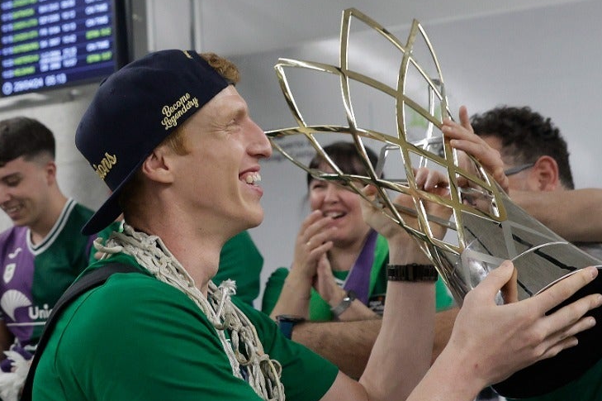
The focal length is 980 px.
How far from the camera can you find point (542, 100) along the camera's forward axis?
3.53 m

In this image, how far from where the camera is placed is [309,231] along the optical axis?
244 cm

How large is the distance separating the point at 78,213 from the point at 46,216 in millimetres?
115

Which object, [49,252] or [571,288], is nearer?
[571,288]

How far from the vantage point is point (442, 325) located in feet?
6.75

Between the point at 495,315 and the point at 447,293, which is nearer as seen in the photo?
the point at 495,315

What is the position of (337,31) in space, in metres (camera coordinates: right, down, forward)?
(0.16, -0.71, 4.19)

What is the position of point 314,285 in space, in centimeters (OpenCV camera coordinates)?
(4, 24, 270)

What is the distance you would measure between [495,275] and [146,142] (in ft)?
1.56

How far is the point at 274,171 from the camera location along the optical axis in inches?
159

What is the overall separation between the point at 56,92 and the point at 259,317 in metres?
2.77

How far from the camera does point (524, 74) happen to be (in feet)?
11.7

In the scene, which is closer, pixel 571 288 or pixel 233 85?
pixel 571 288

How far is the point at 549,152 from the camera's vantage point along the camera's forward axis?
2045mm

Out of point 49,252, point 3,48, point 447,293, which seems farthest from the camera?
point 3,48

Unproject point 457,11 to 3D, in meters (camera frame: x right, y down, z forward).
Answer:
(0.63, -0.75, 3.90)

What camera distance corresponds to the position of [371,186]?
148 cm

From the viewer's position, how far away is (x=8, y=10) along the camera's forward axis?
4.17 meters

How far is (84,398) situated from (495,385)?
52 centimetres

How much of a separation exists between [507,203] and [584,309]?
27 cm

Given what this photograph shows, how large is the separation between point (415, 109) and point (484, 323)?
40 centimetres

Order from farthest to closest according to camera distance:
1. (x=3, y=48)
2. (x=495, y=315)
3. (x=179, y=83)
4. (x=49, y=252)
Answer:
(x=3, y=48), (x=49, y=252), (x=179, y=83), (x=495, y=315)

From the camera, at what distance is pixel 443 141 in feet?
5.02
